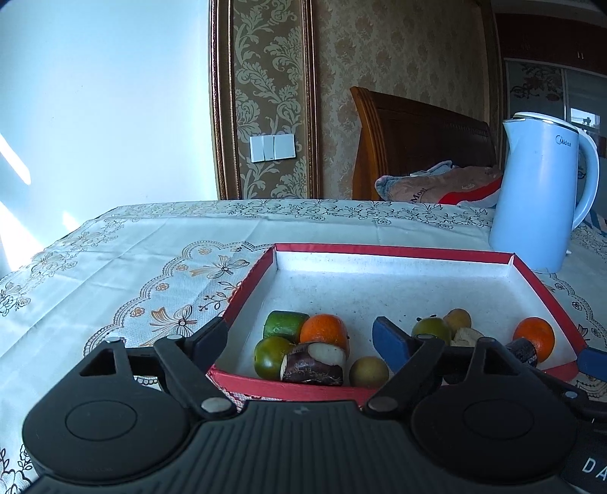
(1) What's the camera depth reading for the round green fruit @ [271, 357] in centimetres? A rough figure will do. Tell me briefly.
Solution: The camera is 19 cm from the round green fruit @ [271, 357].
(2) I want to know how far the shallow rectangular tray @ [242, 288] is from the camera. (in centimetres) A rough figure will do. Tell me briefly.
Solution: Approximately 26 cm.
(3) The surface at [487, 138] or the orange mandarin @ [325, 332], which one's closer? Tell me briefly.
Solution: The orange mandarin @ [325, 332] is in front.
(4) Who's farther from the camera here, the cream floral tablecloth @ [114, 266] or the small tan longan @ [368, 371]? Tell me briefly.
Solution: The cream floral tablecloth is more distant.
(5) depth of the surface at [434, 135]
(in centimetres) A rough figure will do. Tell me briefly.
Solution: It's about 141 cm away.
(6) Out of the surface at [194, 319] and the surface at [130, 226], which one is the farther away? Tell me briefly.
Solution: Farther: the surface at [130, 226]
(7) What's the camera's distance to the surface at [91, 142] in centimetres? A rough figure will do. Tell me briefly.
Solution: Approximately 66 cm.
